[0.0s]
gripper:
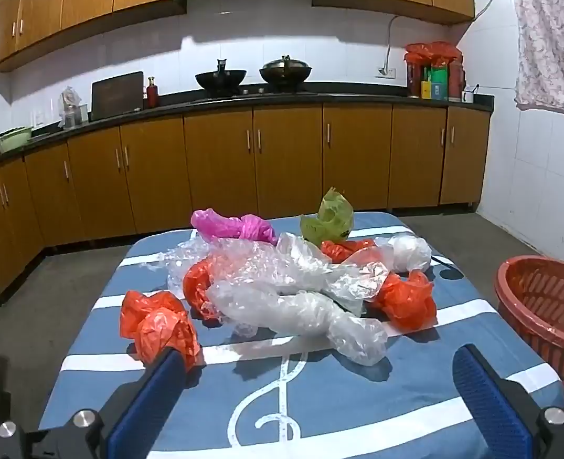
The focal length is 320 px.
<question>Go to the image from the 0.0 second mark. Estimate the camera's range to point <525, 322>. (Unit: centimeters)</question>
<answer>31 cm from the camera.</answer>
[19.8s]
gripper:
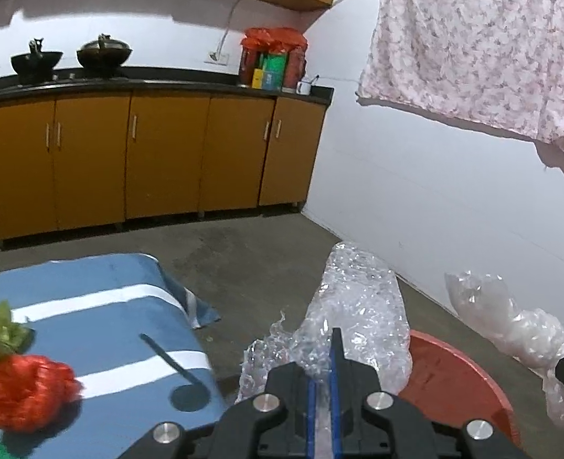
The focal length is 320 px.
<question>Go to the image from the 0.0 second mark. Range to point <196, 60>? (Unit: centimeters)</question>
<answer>Roughly 195 cm from the viewpoint.</answer>
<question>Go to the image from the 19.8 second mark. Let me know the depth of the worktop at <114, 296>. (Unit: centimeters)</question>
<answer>Depth: 36 cm.</answer>
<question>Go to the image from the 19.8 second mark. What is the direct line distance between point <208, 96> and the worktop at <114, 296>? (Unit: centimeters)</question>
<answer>Best guess: 138 cm.</answer>
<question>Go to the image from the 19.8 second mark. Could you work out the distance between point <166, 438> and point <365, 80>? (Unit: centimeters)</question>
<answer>Roughly 182 cm.</answer>
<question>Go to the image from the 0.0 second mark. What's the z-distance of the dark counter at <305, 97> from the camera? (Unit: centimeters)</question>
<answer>Looks like 163 cm.</answer>
